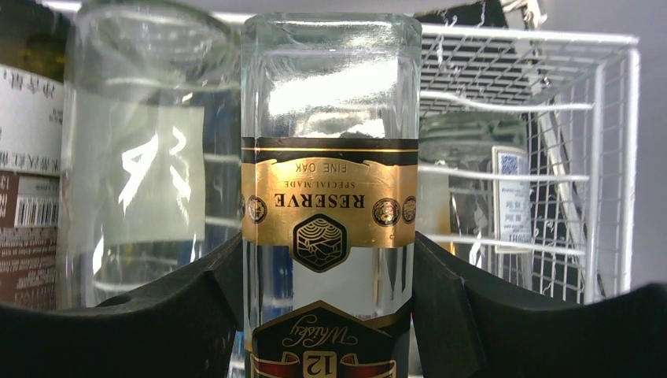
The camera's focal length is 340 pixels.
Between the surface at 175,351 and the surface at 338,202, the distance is 5.5 cm.
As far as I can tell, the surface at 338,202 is 10.0 cm from the camera.
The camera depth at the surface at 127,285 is 17.7 cm.
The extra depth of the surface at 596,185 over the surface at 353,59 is 8.6 cm.
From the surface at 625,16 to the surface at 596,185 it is 16.2 cm.
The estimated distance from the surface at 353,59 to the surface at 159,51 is 10.3 cm.
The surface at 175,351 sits 7.1 cm from the camera.
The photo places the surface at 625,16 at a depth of 25.2 cm.
